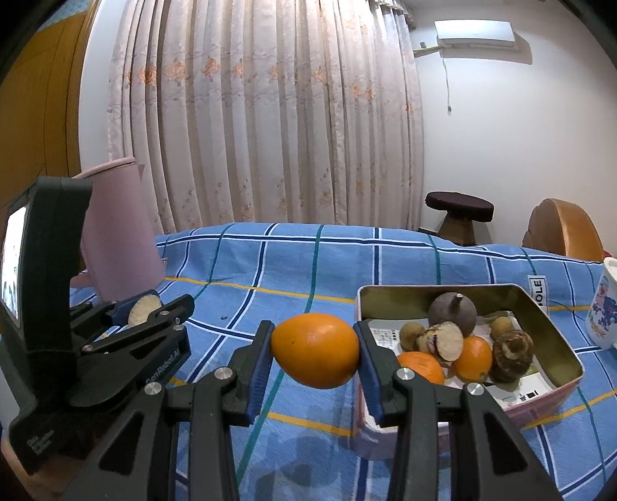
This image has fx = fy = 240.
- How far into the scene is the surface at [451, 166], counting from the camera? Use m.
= 1.984
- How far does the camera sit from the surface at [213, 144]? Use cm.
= 88.8
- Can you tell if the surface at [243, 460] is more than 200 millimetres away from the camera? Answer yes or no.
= No
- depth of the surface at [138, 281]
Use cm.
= 30.4
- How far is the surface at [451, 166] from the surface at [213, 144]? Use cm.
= 214.1
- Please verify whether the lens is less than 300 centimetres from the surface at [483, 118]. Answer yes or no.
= Yes
